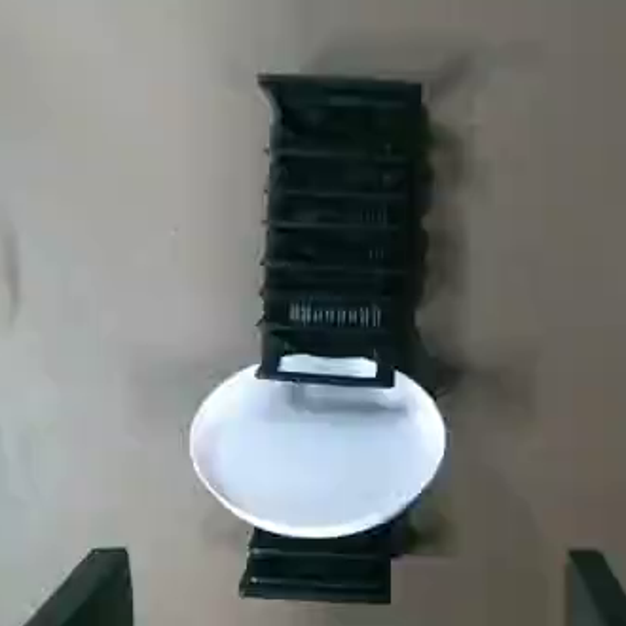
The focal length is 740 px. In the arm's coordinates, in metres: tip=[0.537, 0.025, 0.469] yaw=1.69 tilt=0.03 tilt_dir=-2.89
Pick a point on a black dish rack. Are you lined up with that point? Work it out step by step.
Black dish rack: pixel (346, 239)
Spot straight below the gripper: (386, 320)
Error right in the image ≈ -0.032 m
Error up in the image ≈ 0.064 m
Image right, in the arm's axes = (cos(yaw), sin(yaw)) = (cos(1.69), sin(1.69)) = (-0.119, 0.993)
Image up, in the arm's axes = (-sin(yaw), cos(yaw)) = (-0.993, -0.119)
Move = error right · image right + error up · image up = -0.032 · (-0.119, 0.993) + 0.064 · (-0.993, -0.119) = (-0.060, -0.039) m
Goal = tip + move = (0.537, 0.025) + (-0.060, -0.039) = (0.477, -0.014) m
Length of the move = √((-0.060)² + (-0.039)²) = 0.072 m
Lined up (within 0.02 m)? 0.072 ≥ 0.02, so no
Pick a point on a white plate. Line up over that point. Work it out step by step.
White plate: pixel (317, 461)
Spot straight below the gripper: (386, 320)
Error right in the image ≈ -0.051 m
Error up in the image ≈ -0.100 m
Image right, in the arm's axes = (cos(yaw), sin(yaw)) = (cos(1.69), sin(1.69)) = (-0.119, 0.993)
Image up, in the arm's axes = (-sin(yaw), cos(yaw)) = (-0.993, -0.119)
Move = error right · image right + error up · image up = -0.051 · (-0.119, 0.993) + (-0.100) · (-0.993, -0.119) = (0.105, -0.039) m
Goal = tip + move = (0.537, 0.025) + (0.105, -0.039) = (0.642, -0.014) m
Length of the move = √(0.105² + (-0.039)²) = 0.112 m
Lined up already (within 0.02 m)? 0.112 ≥ 0.02, so no
